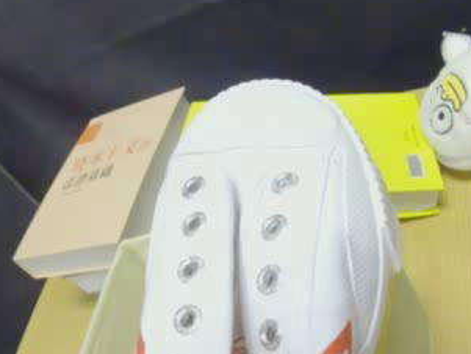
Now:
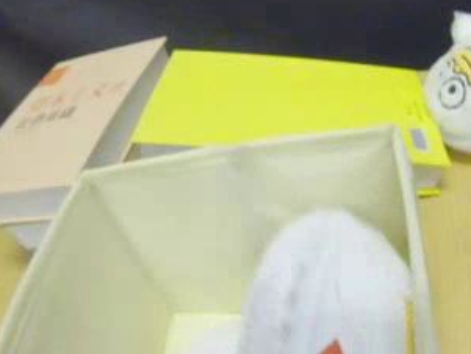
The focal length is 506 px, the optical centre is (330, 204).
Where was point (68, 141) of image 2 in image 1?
[109, 199]
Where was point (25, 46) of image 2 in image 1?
[62, 101]
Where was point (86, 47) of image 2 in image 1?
[117, 100]
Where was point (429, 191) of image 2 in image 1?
[429, 212]
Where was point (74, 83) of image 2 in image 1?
[108, 141]
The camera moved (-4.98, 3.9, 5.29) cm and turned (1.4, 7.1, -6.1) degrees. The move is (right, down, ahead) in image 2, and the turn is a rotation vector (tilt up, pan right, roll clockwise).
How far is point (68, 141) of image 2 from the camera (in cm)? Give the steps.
Match in image 1: (109, 199)
Lens distortion: too large to triangulate
Depth ≈ 38.1 cm
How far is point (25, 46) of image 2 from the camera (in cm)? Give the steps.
Match in image 1: (62, 101)
Lens distortion: too large to triangulate
Depth ≈ 61.2 cm
